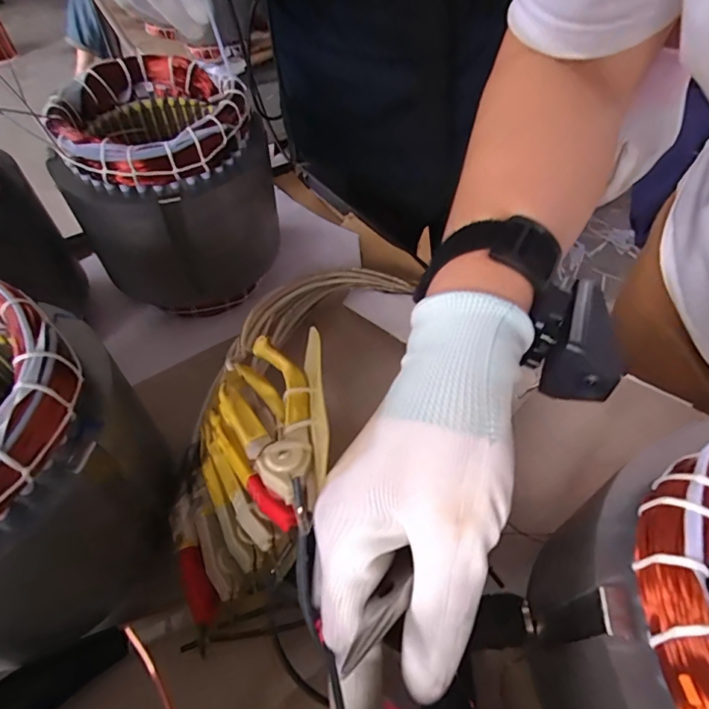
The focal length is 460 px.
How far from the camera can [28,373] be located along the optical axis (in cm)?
17.8

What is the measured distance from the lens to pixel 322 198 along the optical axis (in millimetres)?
533

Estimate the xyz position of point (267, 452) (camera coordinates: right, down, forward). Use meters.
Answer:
(-0.037, 0.042, 0.195)

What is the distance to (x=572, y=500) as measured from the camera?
1.009ft

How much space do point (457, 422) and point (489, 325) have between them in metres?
0.045

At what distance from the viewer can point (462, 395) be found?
171mm

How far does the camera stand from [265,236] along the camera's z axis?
0.388 metres

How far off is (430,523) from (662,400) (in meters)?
0.246

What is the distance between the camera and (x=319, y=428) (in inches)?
7.94

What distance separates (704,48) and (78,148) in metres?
0.331

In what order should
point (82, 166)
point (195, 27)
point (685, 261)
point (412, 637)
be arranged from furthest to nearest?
1. point (685, 261)
2. point (195, 27)
3. point (82, 166)
4. point (412, 637)

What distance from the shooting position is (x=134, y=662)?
0.250 m

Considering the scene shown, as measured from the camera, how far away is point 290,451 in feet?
0.642

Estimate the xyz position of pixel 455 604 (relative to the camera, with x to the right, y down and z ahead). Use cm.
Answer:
(3.4, 8.3, 15.3)

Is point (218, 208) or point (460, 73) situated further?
point (460, 73)

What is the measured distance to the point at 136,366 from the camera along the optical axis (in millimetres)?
376

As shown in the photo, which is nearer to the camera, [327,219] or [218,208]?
[218,208]

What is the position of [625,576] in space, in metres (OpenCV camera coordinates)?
(0.096, 0.079, 0.163)

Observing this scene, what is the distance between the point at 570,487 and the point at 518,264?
184 millimetres

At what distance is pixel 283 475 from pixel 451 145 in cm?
46.3

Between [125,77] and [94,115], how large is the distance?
0.138 feet

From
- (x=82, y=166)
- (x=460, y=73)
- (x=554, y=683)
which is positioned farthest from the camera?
(x=460, y=73)

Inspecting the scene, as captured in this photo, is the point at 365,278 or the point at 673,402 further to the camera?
the point at 365,278
